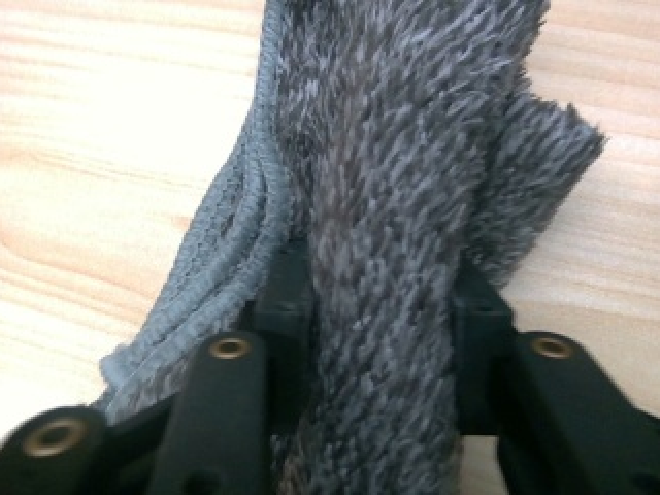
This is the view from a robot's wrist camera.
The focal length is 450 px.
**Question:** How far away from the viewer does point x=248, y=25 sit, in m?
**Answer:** That's 0.145m.

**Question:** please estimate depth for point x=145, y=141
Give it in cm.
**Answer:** The camera is 13.5cm from point x=145, y=141.

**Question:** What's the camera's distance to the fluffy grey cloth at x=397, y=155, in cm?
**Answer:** 7.6cm.

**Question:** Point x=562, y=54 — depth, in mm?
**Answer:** 134mm from the camera.

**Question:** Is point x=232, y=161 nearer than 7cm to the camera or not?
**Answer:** No.

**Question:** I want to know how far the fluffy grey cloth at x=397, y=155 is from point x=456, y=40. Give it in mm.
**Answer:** Just about 22mm.

